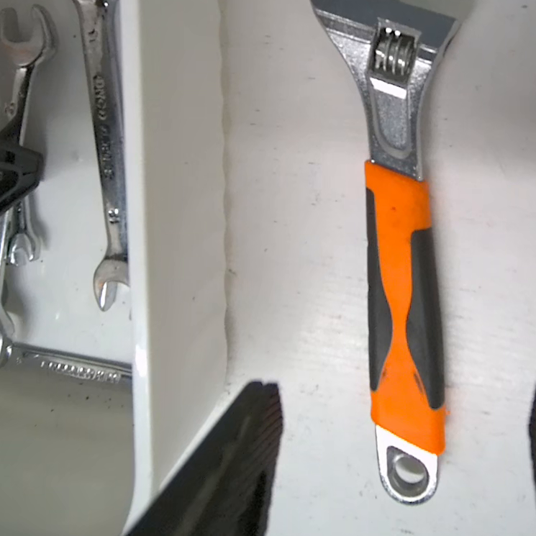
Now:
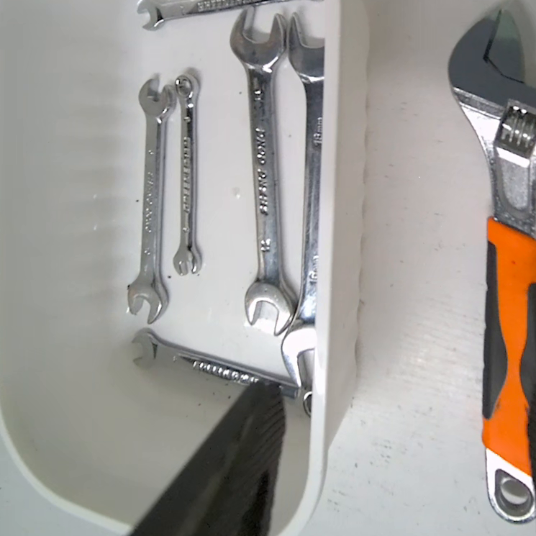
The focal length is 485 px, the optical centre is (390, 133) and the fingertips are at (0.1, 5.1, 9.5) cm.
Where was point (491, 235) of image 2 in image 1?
[369, 181]
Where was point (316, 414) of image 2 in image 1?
[138, 399]
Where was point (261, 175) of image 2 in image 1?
[103, 132]
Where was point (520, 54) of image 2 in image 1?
out of view
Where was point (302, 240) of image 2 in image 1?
[144, 203]
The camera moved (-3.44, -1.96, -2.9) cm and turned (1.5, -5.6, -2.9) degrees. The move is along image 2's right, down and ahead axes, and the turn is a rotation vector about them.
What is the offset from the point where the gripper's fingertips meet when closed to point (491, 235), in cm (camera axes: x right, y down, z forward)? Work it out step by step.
In image 1: (369, 181)
Lens distortion: small
Corrected for the turn = (369, 181) rotated by (-1.5, 5.6, 2.9) degrees = (414, 194)
Parallax in x = 414 − 491 = -77 px
Pixels from centre = 414 − 390 = 24 px
Depth = (focal length × move right − pixels from centre × move ahead) / parallax = (485 × (-3.44) − 24 × (-2.9)) / (-77) = (-1668.4 − (-69.6)) / (-77) = -1598.8 / (-77) = 20.8 cm
Right of the camera ≈ 4.4 cm
Down from the camera ≈ 4.1 cm
Offset = (right, down, depth) − fingertips = (4.4, 4.1, 20.8) − (0.1, 5.1, 9.5) = (4.3, -1.0, 11.3) cm
If I closed now, would that point be between the fingertips? no
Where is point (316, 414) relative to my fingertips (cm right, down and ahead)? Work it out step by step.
In image 1: (138, 399)
Lens distortion: small
Corrected for the turn = (138, 399) rotated by (-1.5, 5.6, 2.9) degrees = (180, 392)
Parallax in x = 180 − 316 = -136 px
Pixels from centre = 180 − 390 = -210 px
Depth = (focal length × move right − pixels from centre × move ahead) / parallax = (485 × (-3.44) − (-210) × (-2.9)) / (-136) = (-1668.4 − 609) / (-136) = -2277.4 / (-136) = 16.7 cm
Right of the camera ≈ -2.6 cm
Down from the camera ≈ 9.0 cm
Offset = (right, down, depth) − fingertips = (-2.6, 9.0, 16.7) − (0.1, 5.1, 9.5) = (-2.7, 3.9, 7.2) cm
If I closed now, would that point be between the fingertips? no
